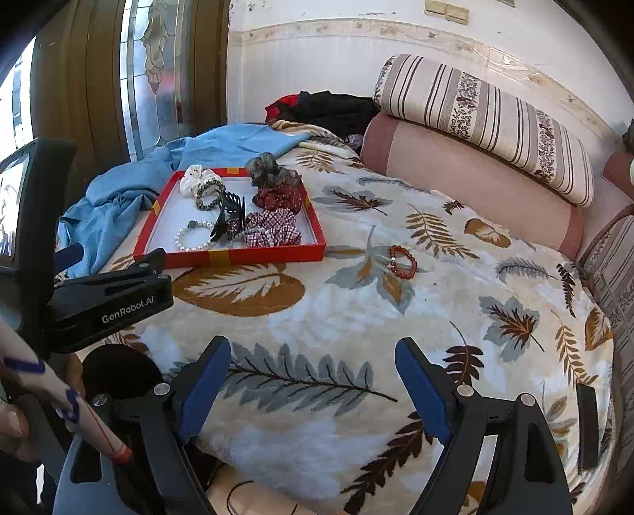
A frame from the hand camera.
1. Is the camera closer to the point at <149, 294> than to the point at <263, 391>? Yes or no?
yes
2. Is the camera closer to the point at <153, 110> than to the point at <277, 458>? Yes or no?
no
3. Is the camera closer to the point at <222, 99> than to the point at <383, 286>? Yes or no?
no
